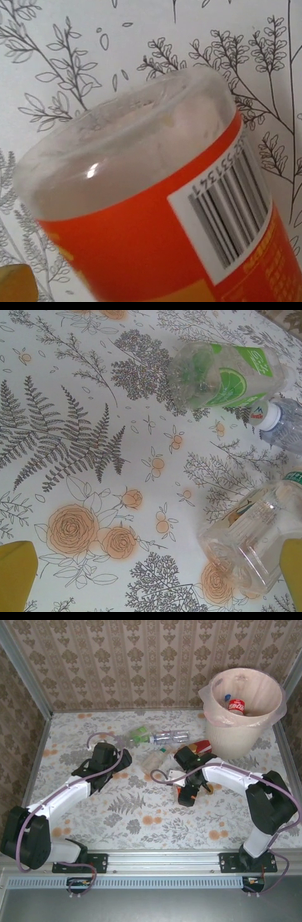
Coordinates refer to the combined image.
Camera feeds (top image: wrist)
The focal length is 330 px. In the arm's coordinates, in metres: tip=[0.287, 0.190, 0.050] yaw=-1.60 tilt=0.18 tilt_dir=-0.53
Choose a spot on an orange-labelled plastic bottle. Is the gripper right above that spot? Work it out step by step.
Orange-labelled plastic bottle: at (187, 237)
Spot straight below the gripper: (185, 277)
Offset right in the picture ≈ -0.002 m
Offset up in the picture ≈ 0.026 m
Picture right, in the arm's axes = (cos(yaw), sin(yaw)) = (cos(-1.60), sin(-1.60)) = (-0.029, -1.000)
Picture up, in the arm's axes = (-sin(yaw), cos(yaw)) = (1.000, -0.029)
Move = offset right × picture right + offset up × picture up = -0.002 × (-0.029, -1.000) + 0.026 × (1.000, -0.029) = (0.026, 0.001) m
New position = tip + move = (0.287, 0.190) + (0.026, 0.001) = (0.313, 0.191) m
Length of the move = √(0.026² + 0.001²) = 0.026 m
Lined up (within 0.02 m)? 0.026 ≥ 0.02, so no
